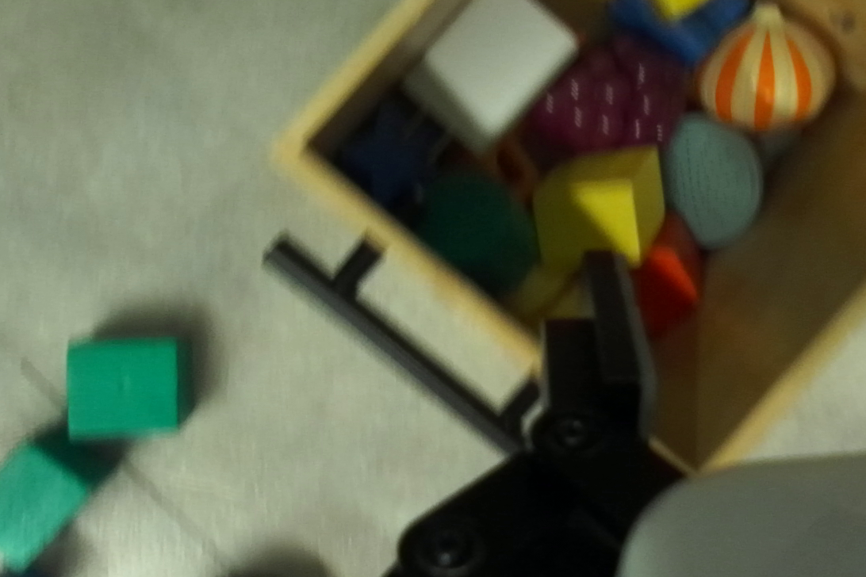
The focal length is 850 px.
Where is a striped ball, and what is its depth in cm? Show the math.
Location: (767, 73)
Opposite edges: (733, 122), (807, 30)
Apparent span = √((807 − 733)² + (122 − 30)²) = 118 px
Real span ≈ 4.4 cm
Depth = focal length × real span / apparent span = 850 × 4.4 / 118 = 31.7 cm
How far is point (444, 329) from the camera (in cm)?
37.4
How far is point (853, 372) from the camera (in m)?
0.407
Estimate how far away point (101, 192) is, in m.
0.348
